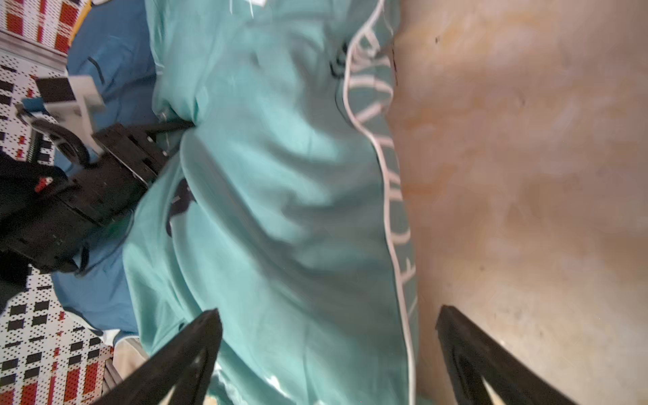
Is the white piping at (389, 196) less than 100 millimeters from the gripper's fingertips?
Yes.
